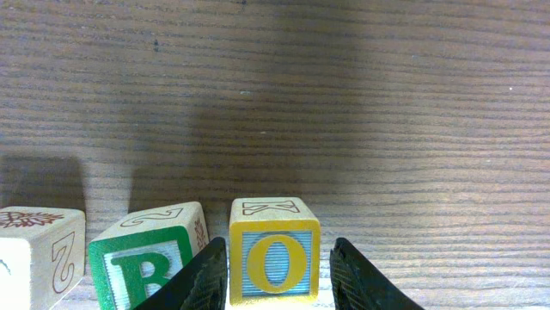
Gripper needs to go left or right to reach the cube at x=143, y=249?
Left, that's it.
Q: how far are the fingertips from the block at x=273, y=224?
That's about 18 millimetres.
